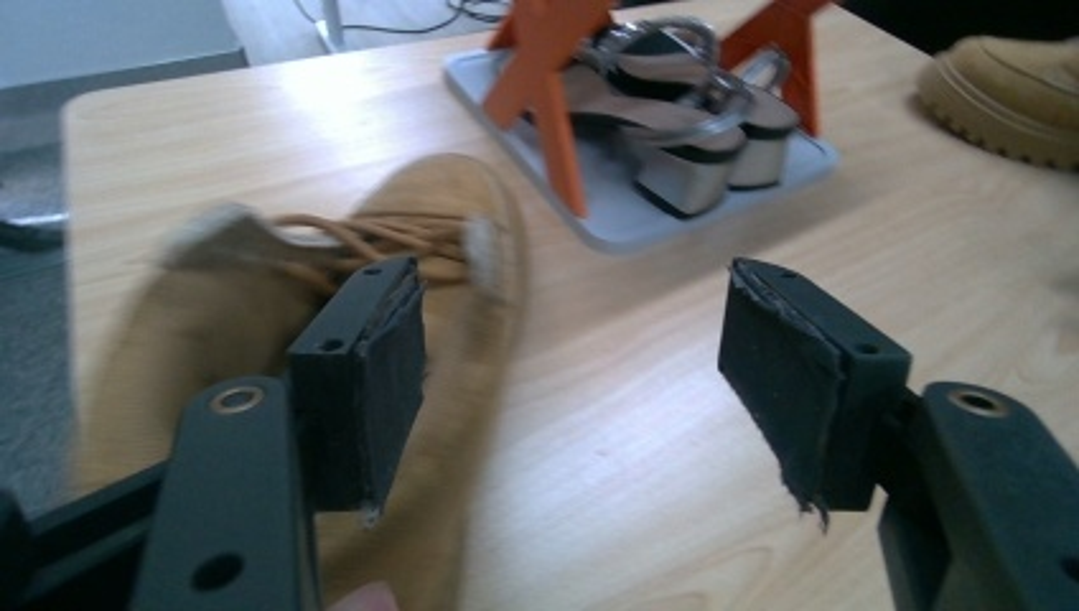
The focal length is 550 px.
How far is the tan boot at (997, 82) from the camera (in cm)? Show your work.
Physical size: about 9.5 cm
Endpoints: (997, 39), (997, 151)
Size in the image = 151 - 39 = 112 px
Depth = focal length * physical size / size in the image = 550 * 9.5 / 112 = 46.7 cm
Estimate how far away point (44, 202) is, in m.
1.19
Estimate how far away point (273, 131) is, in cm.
41.0
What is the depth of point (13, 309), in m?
0.99
